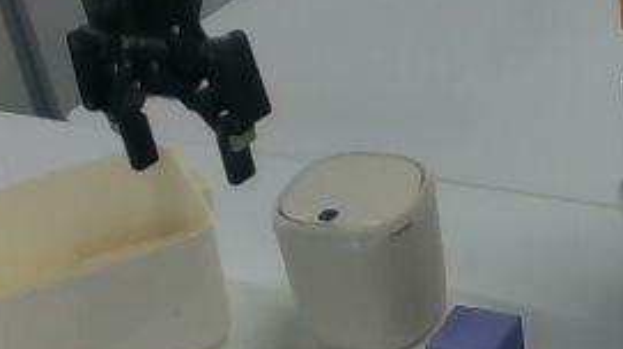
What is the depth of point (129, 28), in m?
0.878
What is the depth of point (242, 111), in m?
0.894
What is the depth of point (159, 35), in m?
0.899
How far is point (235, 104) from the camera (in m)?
0.891
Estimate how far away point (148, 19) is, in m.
0.876
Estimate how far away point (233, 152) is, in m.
0.924
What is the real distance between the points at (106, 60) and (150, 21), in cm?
10.2
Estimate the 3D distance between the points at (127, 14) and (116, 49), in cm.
6.1
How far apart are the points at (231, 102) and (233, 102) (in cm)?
0.2
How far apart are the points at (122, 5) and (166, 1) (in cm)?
2.7
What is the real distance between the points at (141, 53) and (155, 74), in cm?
2.1
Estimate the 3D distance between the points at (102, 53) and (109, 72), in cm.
2.3
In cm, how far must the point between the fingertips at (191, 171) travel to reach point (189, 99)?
7.6
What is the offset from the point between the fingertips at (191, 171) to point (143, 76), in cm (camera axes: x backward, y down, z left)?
4.0, -6.0, 2.4
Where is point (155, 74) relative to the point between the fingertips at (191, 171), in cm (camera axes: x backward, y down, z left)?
6.0, -5.9, 1.2
